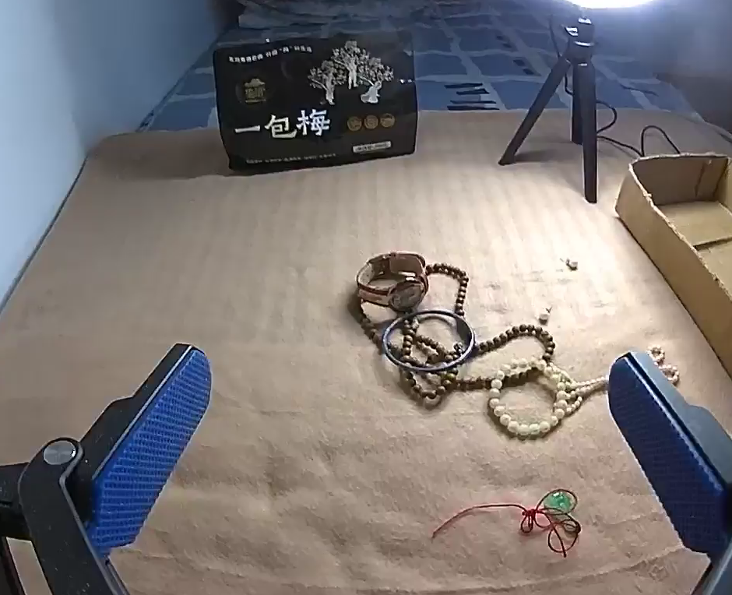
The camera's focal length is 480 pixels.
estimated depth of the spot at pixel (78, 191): 55 centimeters.
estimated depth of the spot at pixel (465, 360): 36 centimeters.
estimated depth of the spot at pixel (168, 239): 48 centimeters.
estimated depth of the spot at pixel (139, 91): 72 centimeters.
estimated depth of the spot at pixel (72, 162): 56 centimeters.
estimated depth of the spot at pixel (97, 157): 59 centimeters.
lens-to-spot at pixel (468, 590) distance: 25 centimeters.
